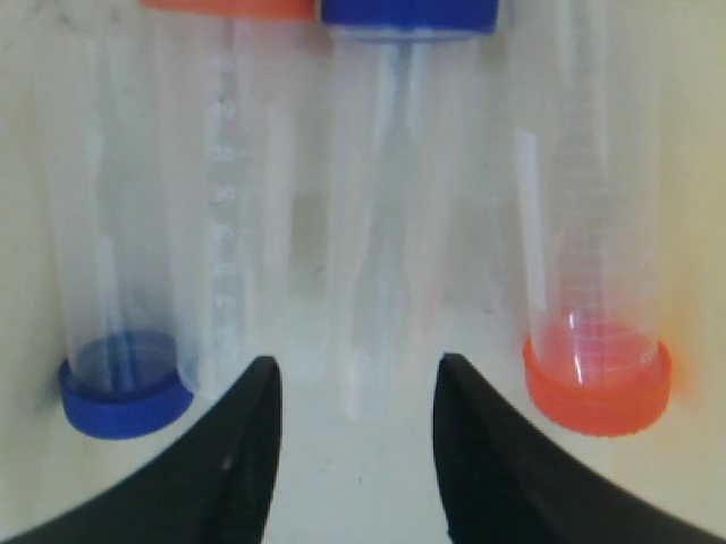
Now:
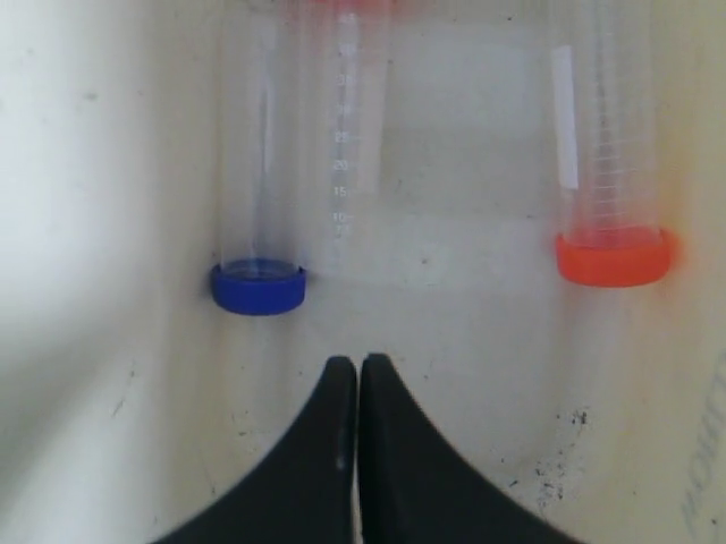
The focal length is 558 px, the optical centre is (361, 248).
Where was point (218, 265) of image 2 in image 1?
[66, 363]
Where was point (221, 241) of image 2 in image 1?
[69, 332]
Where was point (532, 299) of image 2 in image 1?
hidden
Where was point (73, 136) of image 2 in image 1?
out of view
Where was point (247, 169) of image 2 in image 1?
[93, 238]
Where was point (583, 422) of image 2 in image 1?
hidden
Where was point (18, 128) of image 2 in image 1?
out of view
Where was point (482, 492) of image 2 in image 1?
on the gripper
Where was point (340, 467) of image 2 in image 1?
on the gripper
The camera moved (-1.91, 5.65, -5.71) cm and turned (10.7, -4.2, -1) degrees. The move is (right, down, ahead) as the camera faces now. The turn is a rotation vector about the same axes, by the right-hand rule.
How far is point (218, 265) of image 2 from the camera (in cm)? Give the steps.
Match in image 1: (66, 363)
Lens distortion: small
With the camera's turn undone = (66, 363) rotated by (-10.7, 4.2, 1) degrees = (99, 466)
Parallax in y = 466 − 265 = 201 px
Pixels from centre = 466 − 248 = 218 px
Depth = (focal length × move down − pixels from centre × move ahead) ÷ parallax = (558 × 5.65 − 218 × (-5.71)) ÷ 201 = (3152.7 − (-1244.78)) ÷ 201 = 4397.48 ÷ 201 = 21.9 cm
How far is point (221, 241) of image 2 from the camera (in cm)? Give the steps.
Match in image 1: (69, 332)
Lens distortion: small
With the camera's turn undone = (69, 332) rotated by (-10.7, 4.2, 1) degrees = (105, 433)
Parallax in y = 433 − 241 = 192 px
Pixels from centre = 433 − 248 = 185 px
Depth = (focal length × move down − pixels from centre × move ahead) ÷ parallax = (558 × 5.65 − 185 × (-5.71)) ÷ 192 = (3152.7 − (-1056.35)) ÷ 192 = 4209.05 ÷ 192 = 21.9 cm
